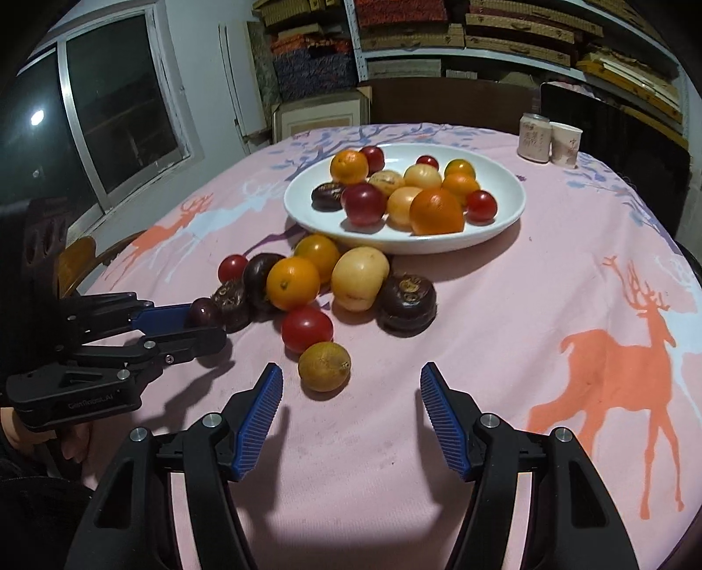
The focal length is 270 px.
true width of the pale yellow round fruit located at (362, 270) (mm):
31
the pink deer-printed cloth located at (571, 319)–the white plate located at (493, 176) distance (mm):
203
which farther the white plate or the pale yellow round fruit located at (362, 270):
white plate
